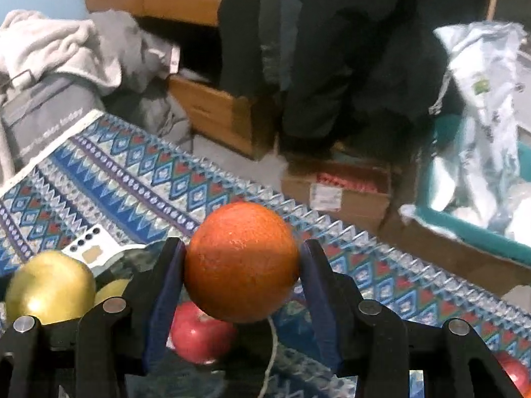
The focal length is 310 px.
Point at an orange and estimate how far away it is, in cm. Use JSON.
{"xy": [242, 261], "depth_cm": 9.8}
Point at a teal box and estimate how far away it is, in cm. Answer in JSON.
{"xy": [495, 245], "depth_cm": 37.3}
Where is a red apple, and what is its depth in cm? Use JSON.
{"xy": [203, 339], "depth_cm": 26.4}
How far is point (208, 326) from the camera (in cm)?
27.0
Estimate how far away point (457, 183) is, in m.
0.47
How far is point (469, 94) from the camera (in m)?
0.37
